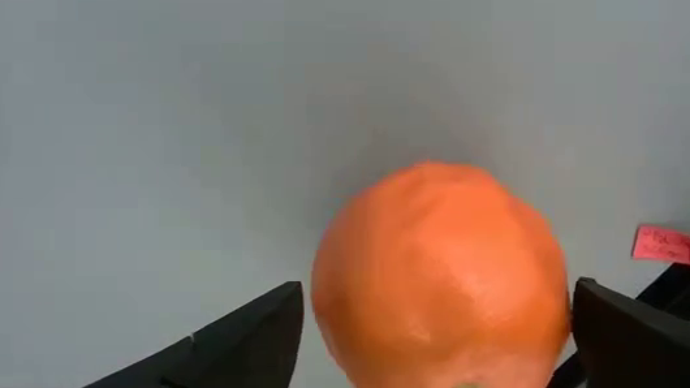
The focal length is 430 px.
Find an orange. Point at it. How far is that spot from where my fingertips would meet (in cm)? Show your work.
Where the fingertips would meet: pixel (447, 302), depth ~ 10.9 cm
Orange: pixel (440, 294), depth ~ 8.3 cm
Ahead = object depth - fingertip depth = 8.3 - 10.9 = -2.6 cm
Right of the fingertips ~ -0.4 cm
Down from the fingertips ~ -0.6 cm
Total distance = sqrt(ahead**2 + right**2 + down**2) = sqrt((-2.6)**2 + (-0.4)**2 + (-0.6)**2) = 2.7 cm
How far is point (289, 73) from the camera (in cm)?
12.7
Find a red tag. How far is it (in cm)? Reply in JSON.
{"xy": [682, 250], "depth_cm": 16.1}
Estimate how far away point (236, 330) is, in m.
0.077
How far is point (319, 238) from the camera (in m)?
0.158
